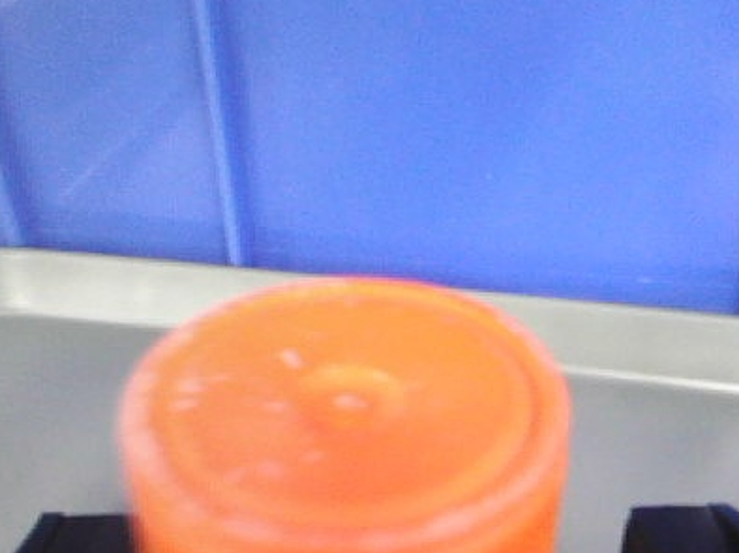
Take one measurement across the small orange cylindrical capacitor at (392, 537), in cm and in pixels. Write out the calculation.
True size: about 4.0 cm
Edges: (135, 537), (554, 537)
Apparent size = 554 - 135 = 419 px
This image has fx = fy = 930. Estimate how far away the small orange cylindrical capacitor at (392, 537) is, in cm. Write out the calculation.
Distance = focal length * true size / apparent size = 930 * 4.0 / 419 = 8.9 cm
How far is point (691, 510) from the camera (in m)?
0.103
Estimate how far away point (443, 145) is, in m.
0.234
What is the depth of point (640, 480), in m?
0.203
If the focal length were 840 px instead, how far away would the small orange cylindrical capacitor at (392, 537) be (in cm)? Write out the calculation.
Distance = focal length * true size / apparent size = 840 * 4.0 / 419 = 8.0 cm
